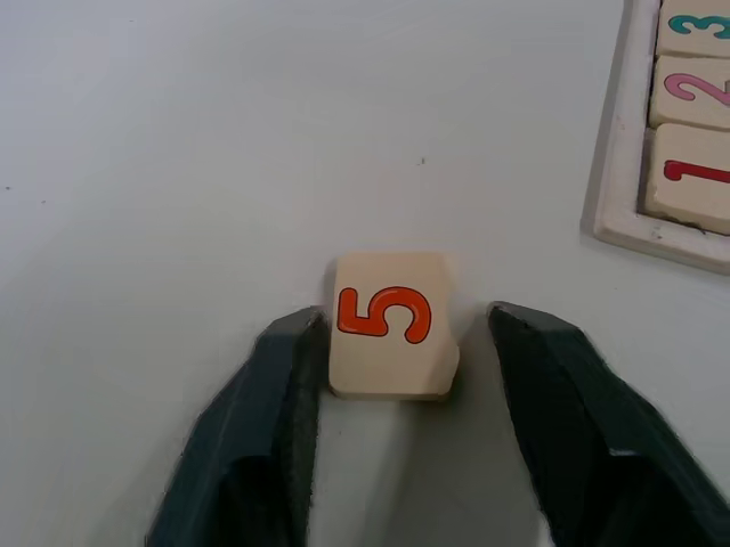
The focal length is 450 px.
Query: Give me the range from the camera to the spot at pixel [451, 290].
[A] 210 millimetres [B] 53 millimetres [C] 421 millimetres [D] 105 millimetres
Result: [D]
Query: Could you estimate how far the spot at pixel [92, 447] is from the camera?
[A] 61 millimetres [B] 127 millimetres [C] 88 millimetres
Result: [C]
Query: Is the spot at pixel [404, 459] nearer than 40 millimetres to the camera or not?
[A] No [B] Yes
Result: [A]
Query: Distance of the spot at pixel [697, 55] from the lens?
[A] 90 millimetres [B] 148 millimetres
Result: [B]
Query: At what distance from the camera does the spot at pixel [50, 512] appear?
[A] 39 millimetres [B] 82 millimetres
Result: [B]
Query: Say how far the spot at pixel [697, 55] is from the spot at pixel [451, 290].
[A] 86 millimetres [B] 185 millimetres [C] 126 millimetres [D] 59 millimetres
Result: [C]
